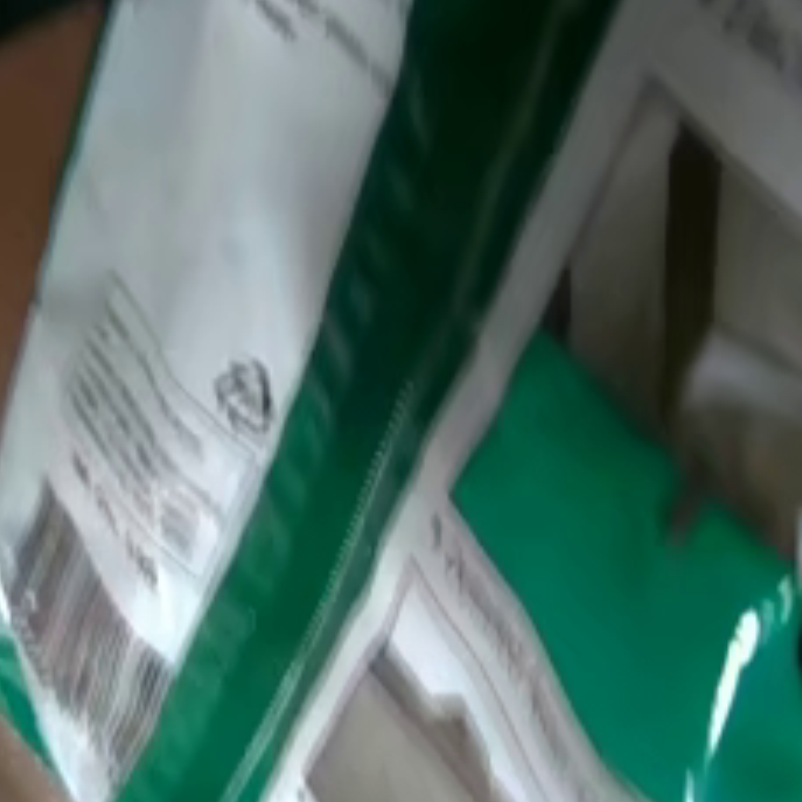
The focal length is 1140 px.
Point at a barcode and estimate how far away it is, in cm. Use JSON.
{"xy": [99, 667], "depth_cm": 15.0}
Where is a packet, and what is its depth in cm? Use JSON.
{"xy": [628, 404], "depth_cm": 9.4}
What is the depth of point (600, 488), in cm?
9.5
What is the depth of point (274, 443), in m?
0.119
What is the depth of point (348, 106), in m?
0.106
